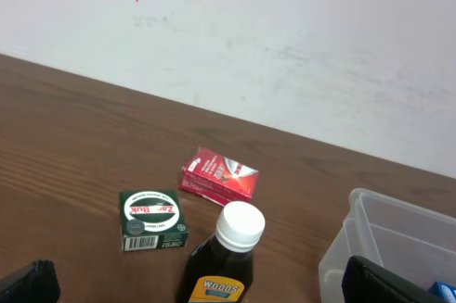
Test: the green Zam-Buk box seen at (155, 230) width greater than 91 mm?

nope

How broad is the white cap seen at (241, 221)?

28 mm

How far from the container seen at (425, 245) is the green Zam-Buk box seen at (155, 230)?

280 mm

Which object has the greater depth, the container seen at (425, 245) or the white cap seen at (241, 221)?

the container

